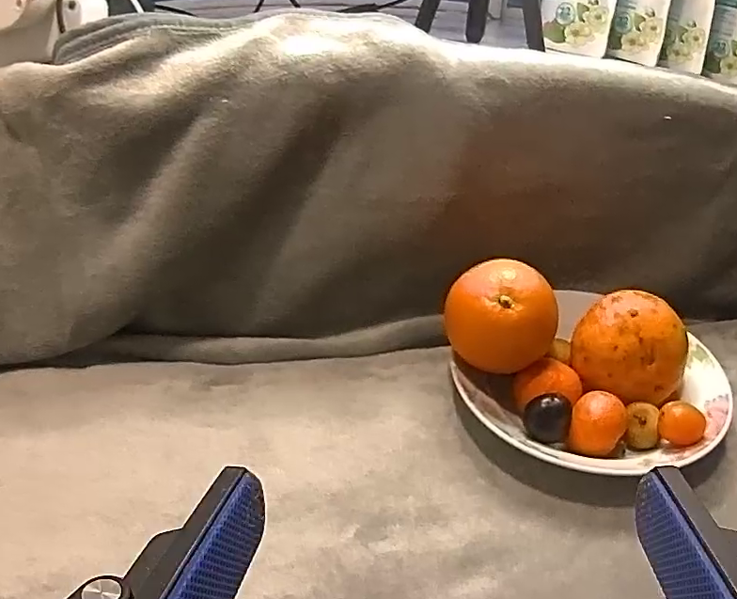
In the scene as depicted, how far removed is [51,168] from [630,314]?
0.35 metres

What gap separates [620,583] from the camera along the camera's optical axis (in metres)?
0.23

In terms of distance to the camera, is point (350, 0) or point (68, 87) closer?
point (68, 87)

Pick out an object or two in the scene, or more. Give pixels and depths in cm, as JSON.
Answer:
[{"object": "floral plate", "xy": [711, 382], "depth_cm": 31.7}, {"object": "dark plum", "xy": [546, 417], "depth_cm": 28.7}]

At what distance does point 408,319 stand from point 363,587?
20.5cm

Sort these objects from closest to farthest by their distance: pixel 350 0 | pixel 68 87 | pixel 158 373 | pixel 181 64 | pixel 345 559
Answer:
pixel 345 559, pixel 68 87, pixel 181 64, pixel 158 373, pixel 350 0

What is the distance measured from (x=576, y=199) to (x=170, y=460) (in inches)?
11.85

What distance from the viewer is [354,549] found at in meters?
0.26

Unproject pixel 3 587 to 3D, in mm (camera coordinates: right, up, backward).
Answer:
(-185, -135, -216)

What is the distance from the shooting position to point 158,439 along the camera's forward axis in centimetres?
31.2

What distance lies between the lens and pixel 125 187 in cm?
31.5

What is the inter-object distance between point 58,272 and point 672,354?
378 mm

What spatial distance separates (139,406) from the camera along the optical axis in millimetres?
333

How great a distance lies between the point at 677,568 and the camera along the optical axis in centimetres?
8.4

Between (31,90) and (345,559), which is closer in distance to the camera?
(345,559)

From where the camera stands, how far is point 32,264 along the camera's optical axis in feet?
1.07

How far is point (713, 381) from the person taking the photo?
316 mm

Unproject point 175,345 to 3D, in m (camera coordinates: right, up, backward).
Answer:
(-0.132, -0.030, -0.377)
